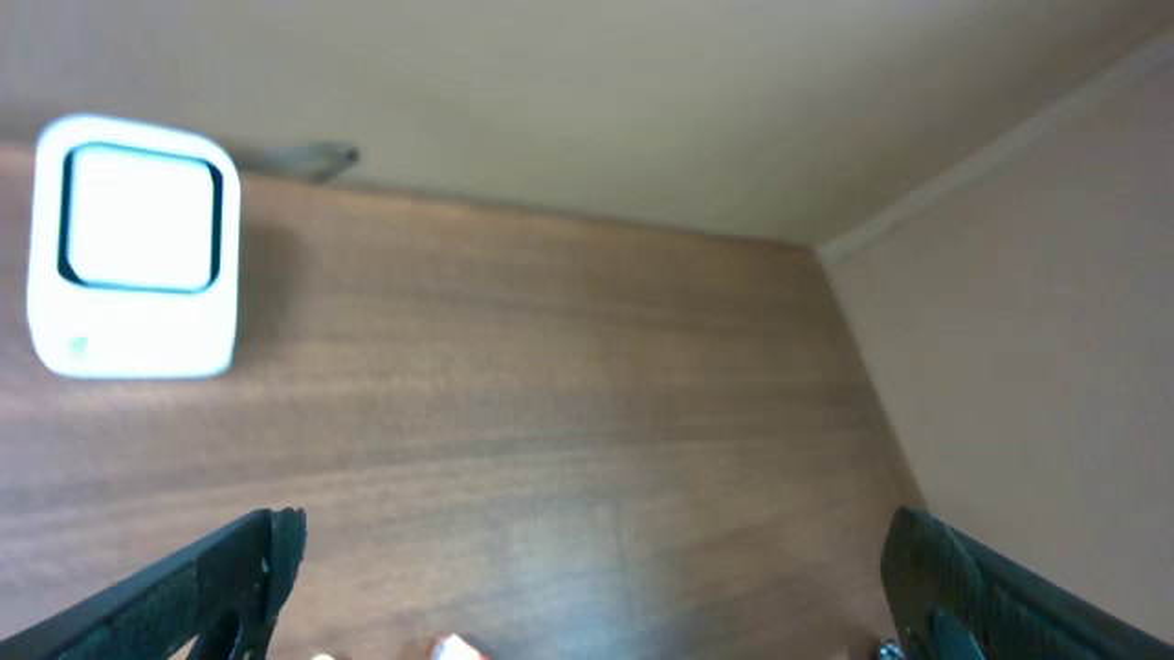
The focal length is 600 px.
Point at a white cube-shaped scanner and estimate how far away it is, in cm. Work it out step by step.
Location: (136, 189)
Endpoints: (129, 377), (139, 124)
Size in pixels = √((139 − 129)² + (377 − 124)²) = 253 px
Actual size ≈ 14.3 cm
Depth = focal length × actual size / size in pixels = 600 × 14.3 / 253 = 33.9 cm
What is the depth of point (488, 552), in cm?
42.3
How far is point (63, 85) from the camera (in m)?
0.352
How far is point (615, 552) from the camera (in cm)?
47.7
